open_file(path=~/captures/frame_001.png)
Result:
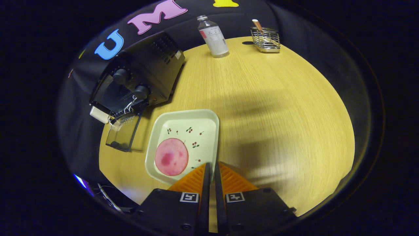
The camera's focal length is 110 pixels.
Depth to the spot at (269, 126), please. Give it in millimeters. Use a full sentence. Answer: The spot at (269, 126) has a depth from the camera of 149mm.
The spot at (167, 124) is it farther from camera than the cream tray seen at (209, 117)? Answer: Yes.
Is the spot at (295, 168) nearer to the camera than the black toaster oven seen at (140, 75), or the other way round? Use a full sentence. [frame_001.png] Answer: Between the black toaster oven seen at (140, 75) and the spot at (295, 168), the lens is nearest to the spot at (295, 168).
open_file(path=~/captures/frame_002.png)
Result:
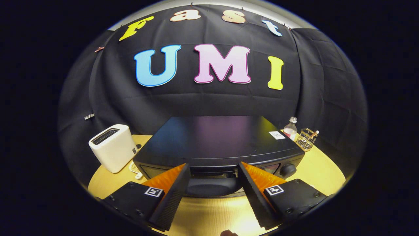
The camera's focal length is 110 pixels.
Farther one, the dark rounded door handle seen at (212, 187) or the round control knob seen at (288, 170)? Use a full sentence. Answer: Of the dark rounded door handle seen at (212, 187) and the round control knob seen at (288, 170), the one farther from the camera is the round control knob.
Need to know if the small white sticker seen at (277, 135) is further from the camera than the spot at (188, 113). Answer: No.
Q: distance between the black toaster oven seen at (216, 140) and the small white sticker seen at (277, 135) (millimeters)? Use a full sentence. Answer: Measured point to point, the black toaster oven seen at (216, 140) and the small white sticker seen at (277, 135) are 142mm apart.
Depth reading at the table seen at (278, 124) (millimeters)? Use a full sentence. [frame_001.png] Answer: The camera sees the table seen at (278, 124) at a depth of 145mm.
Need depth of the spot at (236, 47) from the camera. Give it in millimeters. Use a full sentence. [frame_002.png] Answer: The distance from the camera to the spot at (236, 47) is 511mm.
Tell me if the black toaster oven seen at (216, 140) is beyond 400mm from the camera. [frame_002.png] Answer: No.
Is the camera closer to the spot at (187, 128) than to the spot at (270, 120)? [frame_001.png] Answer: No.
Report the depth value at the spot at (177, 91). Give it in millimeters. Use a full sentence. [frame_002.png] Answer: From the lens, the spot at (177, 91) is about 585mm away.
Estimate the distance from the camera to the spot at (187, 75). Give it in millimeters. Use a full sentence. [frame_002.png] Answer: The spot at (187, 75) is at a depth of 556mm.
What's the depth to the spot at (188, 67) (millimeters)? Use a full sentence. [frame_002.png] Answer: The spot at (188, 67) sits 536mm from the camera.
